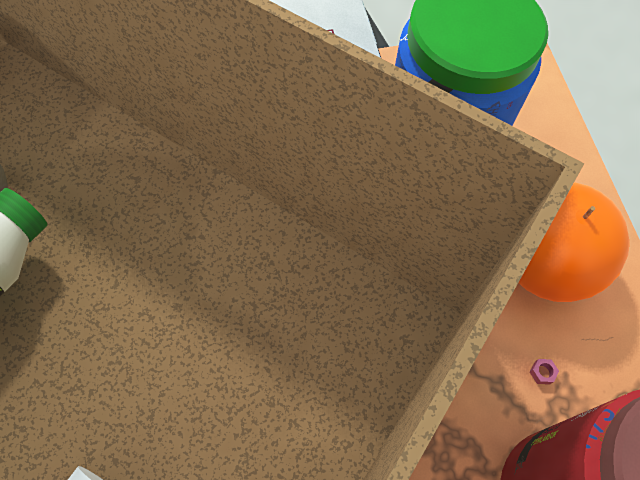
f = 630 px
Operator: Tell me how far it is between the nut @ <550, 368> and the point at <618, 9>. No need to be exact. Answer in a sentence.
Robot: They're about 52 in apart.
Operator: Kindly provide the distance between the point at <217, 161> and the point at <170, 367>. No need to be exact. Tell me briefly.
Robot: Roughly 5 in in a straight line.
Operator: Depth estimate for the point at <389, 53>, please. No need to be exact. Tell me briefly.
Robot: Approximately 18 in.
